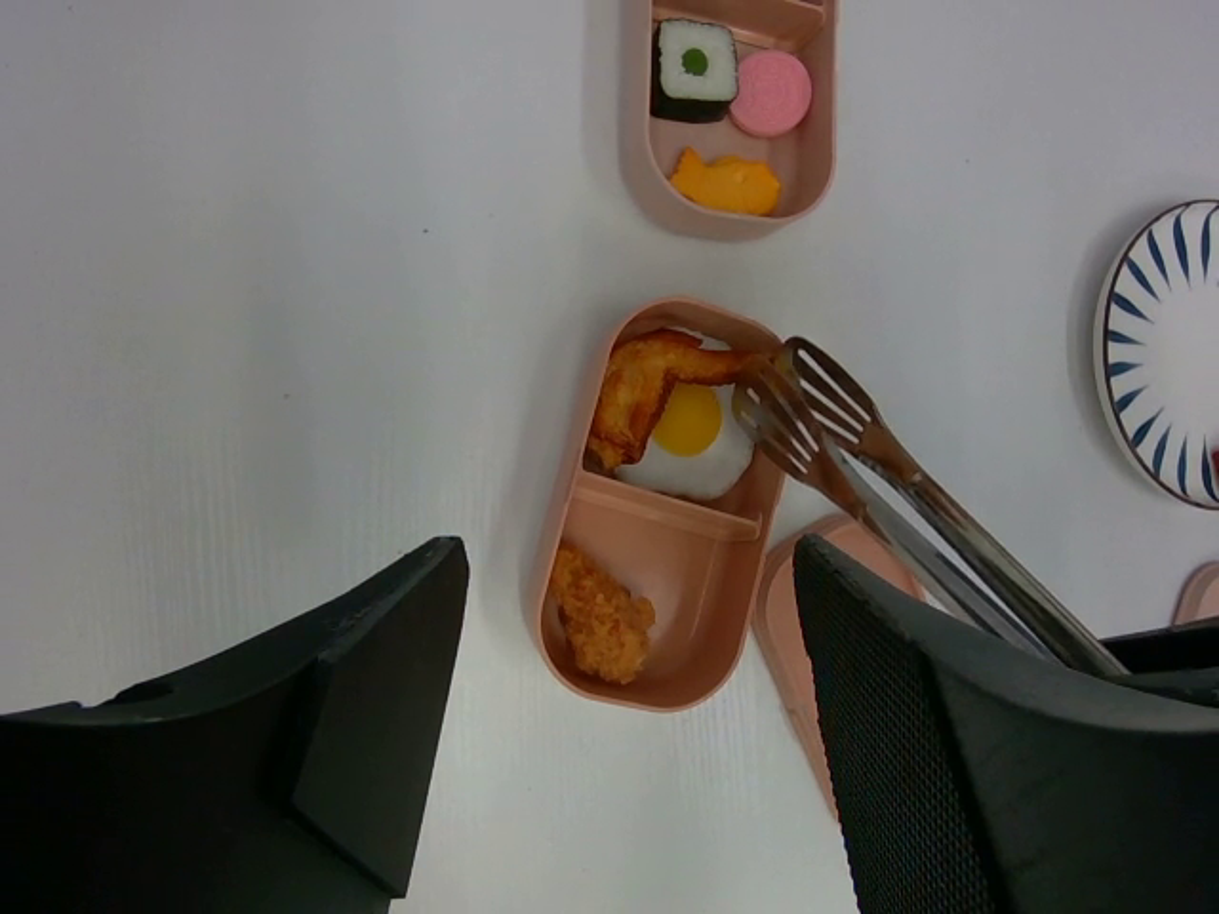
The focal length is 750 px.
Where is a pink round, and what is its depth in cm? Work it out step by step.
Position in the image: (772, 103)
Endpoints: (763, 138), (782, 52)
Apparent span = √((782 − 763)² + (138 − 52)²) = 88 px
Real span ≈ 4.4 cm
Distance from the camera = focal length × real span ÷ apparent span = 750 × 4.4 ÷ 88 = 37.5 cm
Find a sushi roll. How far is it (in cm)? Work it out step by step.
Position in the image: (692, 52)
Endpoints: (652, 71), (736, 71)
Apparent span = 736 − 652 = 84 px
Real span ≈ 4.2 cm
Distance from the camera = focal length × real span ÷ apparent span = 750 × 4.2 ÷ 84 = 37.5 cm
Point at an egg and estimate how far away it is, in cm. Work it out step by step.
Position in the image: (699, 452)
Endpoints: (666, 492), (730, 400)
Apparent span = √((730 − 666)² + (492 − 400)²) = 112 px
Real span ≈ 5.8 cm
Distance from the camera = focal length × real span ÷ apparent span = 750 × 5.8 ÷ 112 = 38.8 cm
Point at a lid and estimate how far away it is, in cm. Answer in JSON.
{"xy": [776, 623], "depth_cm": 39.7}
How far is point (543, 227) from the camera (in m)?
0.370
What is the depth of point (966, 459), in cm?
44.1
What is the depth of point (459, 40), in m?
0.358
